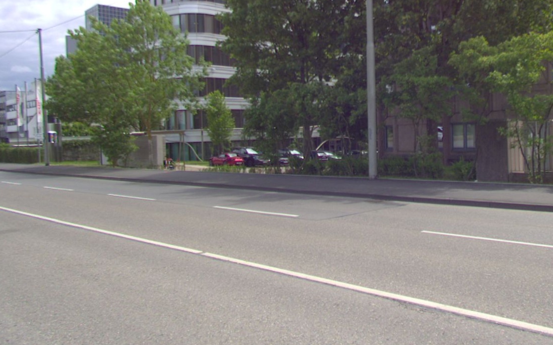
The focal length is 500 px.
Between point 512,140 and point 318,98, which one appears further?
point 318,98

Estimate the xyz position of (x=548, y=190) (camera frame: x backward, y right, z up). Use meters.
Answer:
(-11.62, 6.73, -0.46)

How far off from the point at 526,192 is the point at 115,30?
88.9ft

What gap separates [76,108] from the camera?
3375cm

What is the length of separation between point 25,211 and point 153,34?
20.3m

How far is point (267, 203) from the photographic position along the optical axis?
13116 mm

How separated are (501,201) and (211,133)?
39868mm

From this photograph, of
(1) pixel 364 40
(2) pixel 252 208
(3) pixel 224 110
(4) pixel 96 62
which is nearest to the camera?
(2) pixel 252 208

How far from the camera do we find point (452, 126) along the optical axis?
29107mm

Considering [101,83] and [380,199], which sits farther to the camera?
[101,83]

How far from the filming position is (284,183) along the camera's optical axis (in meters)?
17.4

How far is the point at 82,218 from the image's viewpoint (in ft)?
38.0

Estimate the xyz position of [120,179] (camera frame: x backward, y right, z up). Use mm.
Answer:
(-24419, -7088, -272)

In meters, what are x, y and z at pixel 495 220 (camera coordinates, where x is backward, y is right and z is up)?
(-9.02, 4.14, -0.89)

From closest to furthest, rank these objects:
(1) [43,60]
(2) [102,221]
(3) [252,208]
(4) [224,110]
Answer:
1. (2) [102,221]
2. (3) [252,208]
3. (1) [43,60]
4. (4) [224,110]

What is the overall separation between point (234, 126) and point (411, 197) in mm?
38233

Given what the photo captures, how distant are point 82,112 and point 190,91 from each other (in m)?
7.14

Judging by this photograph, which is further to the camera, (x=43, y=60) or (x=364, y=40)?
(x=43, y=60)

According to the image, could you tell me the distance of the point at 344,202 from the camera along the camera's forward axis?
1268 centimetres

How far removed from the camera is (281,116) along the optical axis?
20827 millimetres

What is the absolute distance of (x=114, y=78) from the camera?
113 ft

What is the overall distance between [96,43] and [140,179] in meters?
10.8

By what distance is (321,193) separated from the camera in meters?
14.3
